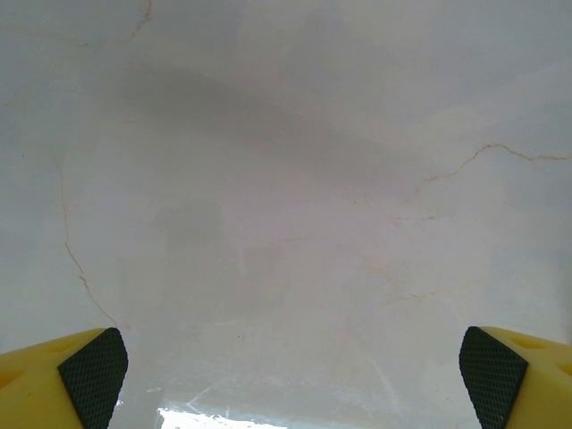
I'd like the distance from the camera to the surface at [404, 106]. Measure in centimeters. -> The camera is 21.3 centimetres from the surface at [404, 106].
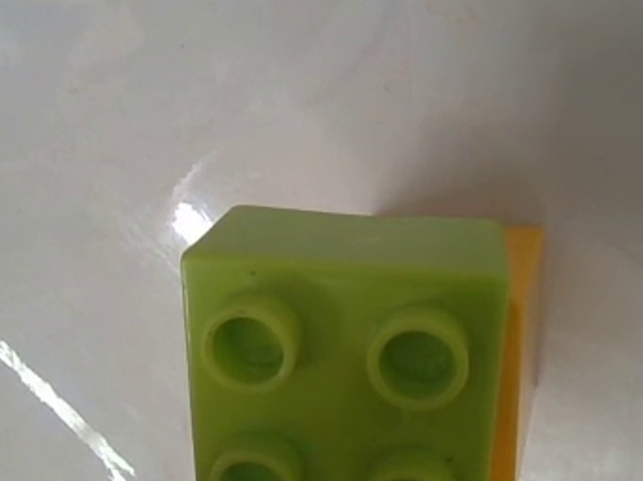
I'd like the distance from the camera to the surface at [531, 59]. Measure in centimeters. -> The camera is 11.9 centimetres from the surface at [531, 59].
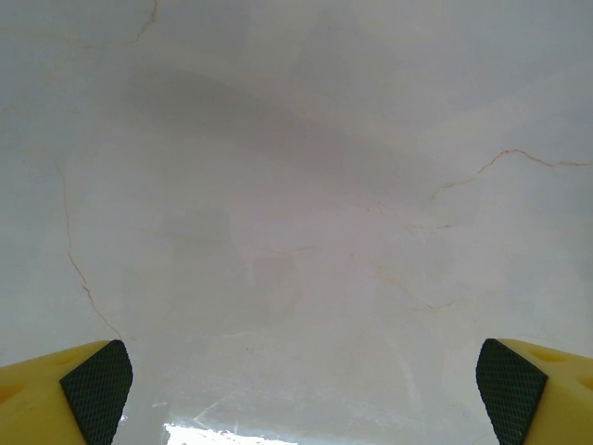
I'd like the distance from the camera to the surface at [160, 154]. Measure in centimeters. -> The camera is 17.7 centimetres from the surface at [160, 154].
